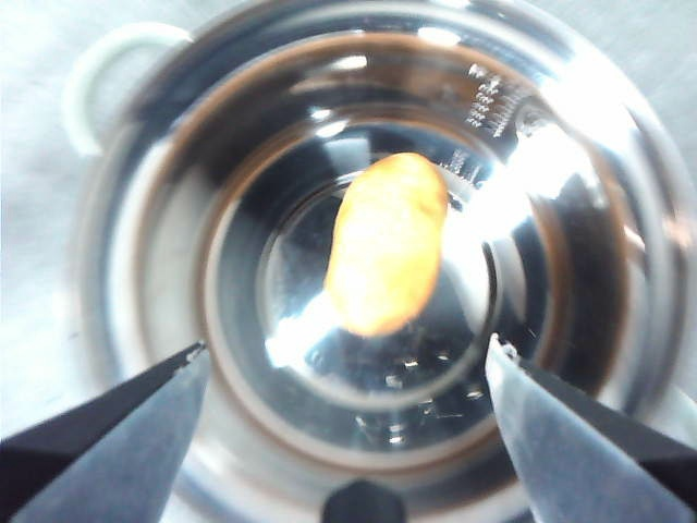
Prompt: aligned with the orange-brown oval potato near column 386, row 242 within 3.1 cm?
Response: Yes.

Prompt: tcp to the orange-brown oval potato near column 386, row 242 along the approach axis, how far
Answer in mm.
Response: Moving straight along its axis, the tool tip reaches the level of the orange-brown oval potato near column 386, row 242 after 74 mm.

